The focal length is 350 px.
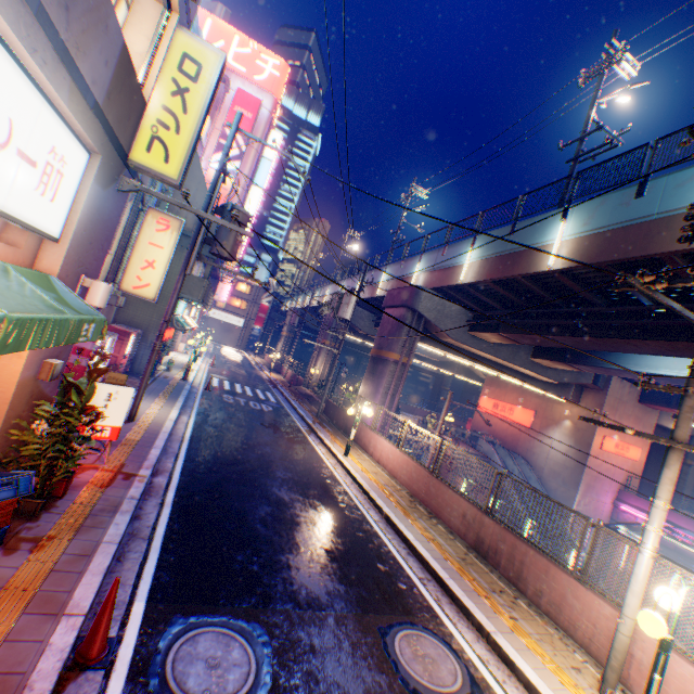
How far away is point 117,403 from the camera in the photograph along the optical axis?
7.47 m

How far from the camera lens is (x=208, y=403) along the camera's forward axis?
53.6 ft

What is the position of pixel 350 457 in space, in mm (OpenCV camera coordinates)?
(159, 4599, 14500)

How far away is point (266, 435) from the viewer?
14.3m

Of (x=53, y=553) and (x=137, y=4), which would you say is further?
(x=137, y=4)

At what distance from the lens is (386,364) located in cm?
2062

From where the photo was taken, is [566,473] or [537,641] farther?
[566,473]

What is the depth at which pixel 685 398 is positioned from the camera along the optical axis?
5691 millimetres

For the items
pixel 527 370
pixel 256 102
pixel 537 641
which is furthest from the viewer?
pixel 256 102

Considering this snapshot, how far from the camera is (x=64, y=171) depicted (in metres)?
4.38

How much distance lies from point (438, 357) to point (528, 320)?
20.6 metres

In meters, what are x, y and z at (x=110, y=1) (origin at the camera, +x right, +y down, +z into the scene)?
(-2.66, -3.88, 3.90)

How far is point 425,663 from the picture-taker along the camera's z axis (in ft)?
17.1

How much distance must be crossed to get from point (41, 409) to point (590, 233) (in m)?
15.4

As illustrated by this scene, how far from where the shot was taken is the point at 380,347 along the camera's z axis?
21969 mm

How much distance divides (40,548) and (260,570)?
3193mm

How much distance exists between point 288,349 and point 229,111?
31240 millimetres

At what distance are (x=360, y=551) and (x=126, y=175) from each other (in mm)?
8759

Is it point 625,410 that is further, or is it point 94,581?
point 625,410

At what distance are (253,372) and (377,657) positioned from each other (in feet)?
102

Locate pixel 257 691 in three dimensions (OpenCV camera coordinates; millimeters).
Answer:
(-1031, 3967, 3998)

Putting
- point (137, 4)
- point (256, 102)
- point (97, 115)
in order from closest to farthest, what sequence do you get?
point (97, 115), point (137, 4), point (256, 102)

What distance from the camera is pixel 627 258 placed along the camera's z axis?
34.2ft
